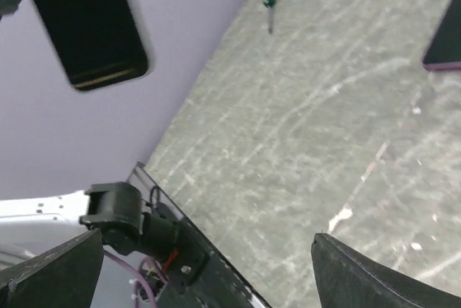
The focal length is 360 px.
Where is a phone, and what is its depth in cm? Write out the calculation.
Position in the image: (97, 39)
Edges: (54, 46), (137, 25)
Size in pixels = √((137 − 54)² + (46 − 25)²) = 86 px
True size ≈ 5.4 cm
Distance = focal length × true size ÷ size in pixels = 360 × 5.4 ÷ 86 = 22.6 cm
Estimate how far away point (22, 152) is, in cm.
69.3
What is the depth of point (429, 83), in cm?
36.0
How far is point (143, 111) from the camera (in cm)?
77.3
